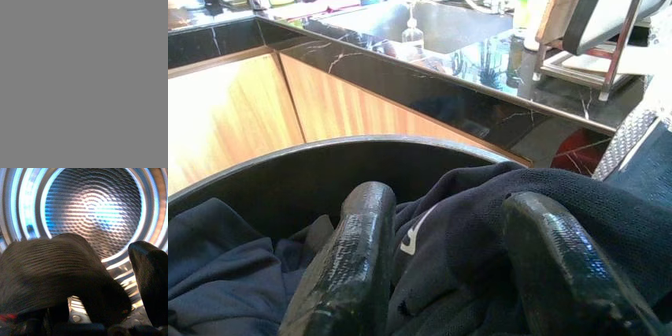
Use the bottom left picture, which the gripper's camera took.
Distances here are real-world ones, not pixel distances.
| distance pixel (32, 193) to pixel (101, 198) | 21.7 cm |
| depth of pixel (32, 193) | 44.3 cm |
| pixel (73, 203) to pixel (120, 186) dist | 14.8 cm |
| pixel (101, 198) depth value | 43.3 cm |
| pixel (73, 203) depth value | 44.9 cm |
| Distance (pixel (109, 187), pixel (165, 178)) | 14.8 cm |
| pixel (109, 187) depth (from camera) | 42.0 cm |
